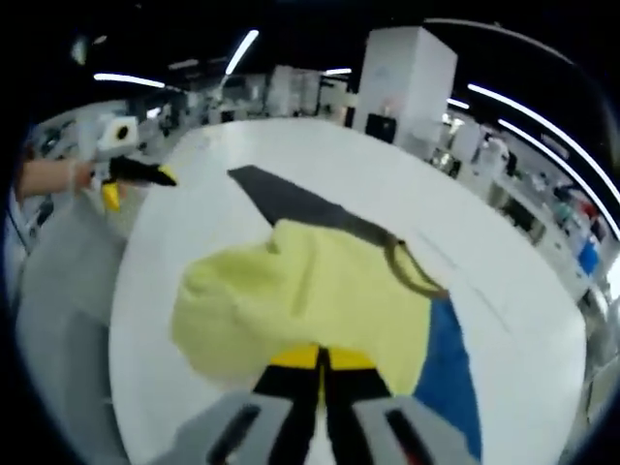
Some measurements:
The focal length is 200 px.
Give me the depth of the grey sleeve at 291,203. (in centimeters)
39.3 centimeters

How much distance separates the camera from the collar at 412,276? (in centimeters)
28.0 centimeters

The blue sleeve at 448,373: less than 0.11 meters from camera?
no

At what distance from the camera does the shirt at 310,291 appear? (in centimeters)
23.7 centimeters

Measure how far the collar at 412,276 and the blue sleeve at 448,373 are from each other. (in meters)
0.153 meters

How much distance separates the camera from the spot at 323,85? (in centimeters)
419.6 centimeters

